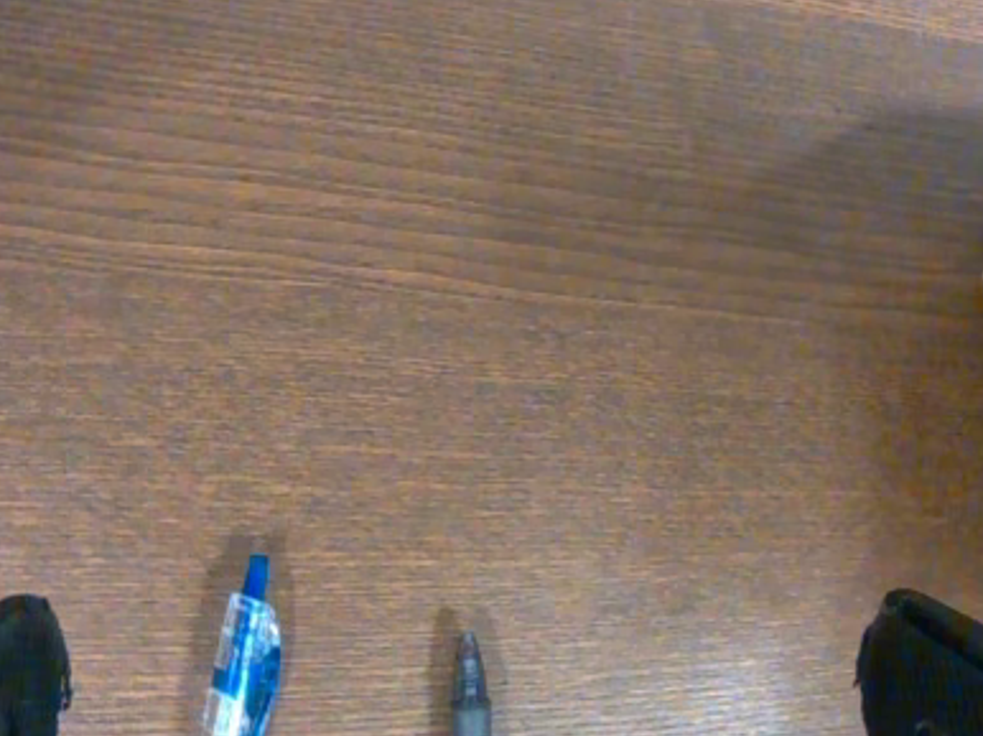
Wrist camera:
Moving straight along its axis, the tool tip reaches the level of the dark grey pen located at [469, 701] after 83 millimeters.
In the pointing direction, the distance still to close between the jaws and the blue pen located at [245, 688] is 74 millimeters.
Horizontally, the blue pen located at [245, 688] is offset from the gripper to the left.
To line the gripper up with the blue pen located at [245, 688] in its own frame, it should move 56 millimeters left and 93 millimeters down.
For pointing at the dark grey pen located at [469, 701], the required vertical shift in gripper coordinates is down.
